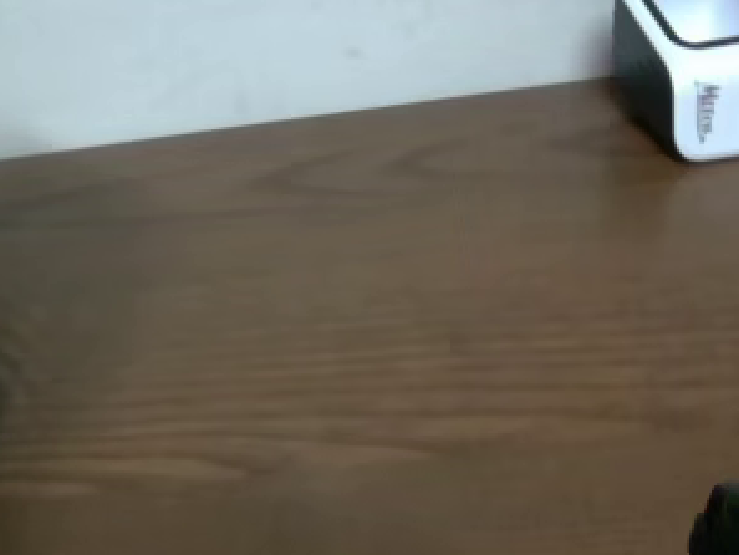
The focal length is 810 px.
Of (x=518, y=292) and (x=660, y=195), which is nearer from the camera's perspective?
(x=518, y=292)

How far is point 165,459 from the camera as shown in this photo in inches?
13.18

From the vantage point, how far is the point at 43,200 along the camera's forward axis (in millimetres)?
543

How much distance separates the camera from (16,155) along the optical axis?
611 millimetres

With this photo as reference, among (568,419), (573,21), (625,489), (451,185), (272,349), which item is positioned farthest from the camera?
(573,21)

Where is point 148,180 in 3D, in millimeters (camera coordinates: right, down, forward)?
(-156, -68, 553)

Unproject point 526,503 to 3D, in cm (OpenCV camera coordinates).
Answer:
(5.6, 8.2, 30.3)

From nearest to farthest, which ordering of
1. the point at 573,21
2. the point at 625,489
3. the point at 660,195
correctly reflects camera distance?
the point at 625,489
the point at 660,195
the point at 573,21

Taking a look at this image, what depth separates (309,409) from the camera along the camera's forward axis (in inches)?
13.86

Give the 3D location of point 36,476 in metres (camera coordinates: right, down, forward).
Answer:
(-0.140, 0.084, 0.331)

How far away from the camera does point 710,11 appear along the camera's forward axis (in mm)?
497

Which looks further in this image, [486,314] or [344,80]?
[344,80]

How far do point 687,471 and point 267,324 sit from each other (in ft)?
0.649

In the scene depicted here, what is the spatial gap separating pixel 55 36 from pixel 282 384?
13.85 inches

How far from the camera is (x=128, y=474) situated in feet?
1.077

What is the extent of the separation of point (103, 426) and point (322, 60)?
13.40 inches

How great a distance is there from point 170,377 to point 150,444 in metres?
0.042

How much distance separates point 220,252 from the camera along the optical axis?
1.523 feet

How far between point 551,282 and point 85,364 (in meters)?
0.234

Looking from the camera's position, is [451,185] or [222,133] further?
[222,133]

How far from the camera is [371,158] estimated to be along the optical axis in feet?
1.796

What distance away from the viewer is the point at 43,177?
574mm

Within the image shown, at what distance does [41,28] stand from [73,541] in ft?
1.311
